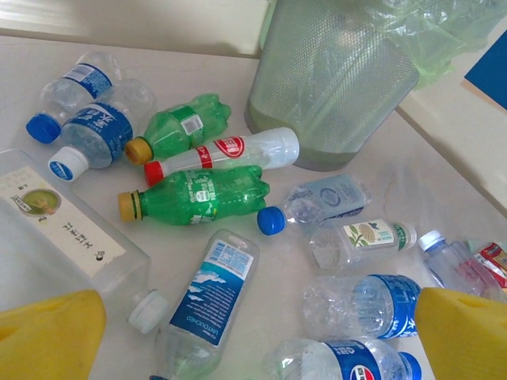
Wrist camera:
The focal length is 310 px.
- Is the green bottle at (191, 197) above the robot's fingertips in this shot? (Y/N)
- Y.
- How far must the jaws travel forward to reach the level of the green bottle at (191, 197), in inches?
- Looks like 8.3 inches.
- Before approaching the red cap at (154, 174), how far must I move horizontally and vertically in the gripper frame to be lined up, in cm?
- You'd move 11.6 centimeters left and 6.5 centimeters down.
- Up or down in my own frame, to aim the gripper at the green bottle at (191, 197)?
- Go down.
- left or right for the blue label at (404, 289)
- Right, that's it.
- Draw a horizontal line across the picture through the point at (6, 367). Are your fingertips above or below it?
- In the picture, the fingertips are above the point at (6, 367).
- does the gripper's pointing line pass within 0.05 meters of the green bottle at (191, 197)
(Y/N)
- N.
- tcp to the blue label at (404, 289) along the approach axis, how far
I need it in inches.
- The blue label at (404, 289) is 6.7 inches ahead.
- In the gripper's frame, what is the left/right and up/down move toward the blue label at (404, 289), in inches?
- Go 5.9 inches right and 6.1 inches down.
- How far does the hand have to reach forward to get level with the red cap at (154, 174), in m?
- 0.254 meters from the fingertips.
